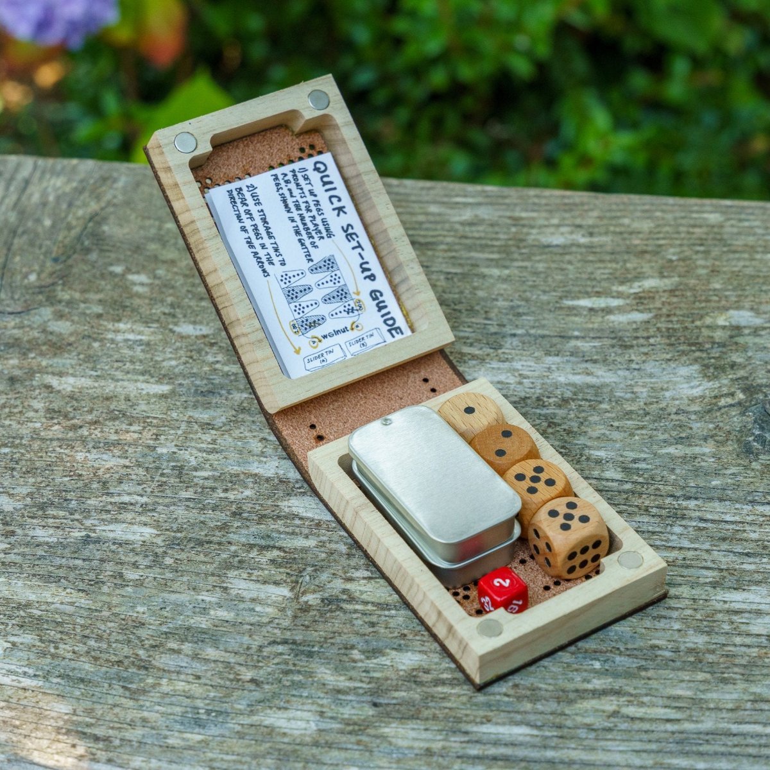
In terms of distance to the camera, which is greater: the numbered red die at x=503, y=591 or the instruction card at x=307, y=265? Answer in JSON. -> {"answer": "instruction card"}
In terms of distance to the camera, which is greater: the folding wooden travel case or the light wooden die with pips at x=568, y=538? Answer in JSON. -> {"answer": "folding wooden travel case"}
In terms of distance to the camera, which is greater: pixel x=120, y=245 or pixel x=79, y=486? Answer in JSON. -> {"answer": "pixel x=120, y=245"}
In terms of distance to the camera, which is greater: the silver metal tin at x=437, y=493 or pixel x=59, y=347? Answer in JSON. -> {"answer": "pixel x=59, y=347"}
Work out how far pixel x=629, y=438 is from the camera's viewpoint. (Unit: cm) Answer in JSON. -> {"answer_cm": 53.1}
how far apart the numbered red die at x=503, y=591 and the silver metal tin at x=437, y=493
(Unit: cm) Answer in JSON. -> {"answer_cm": 3.7}
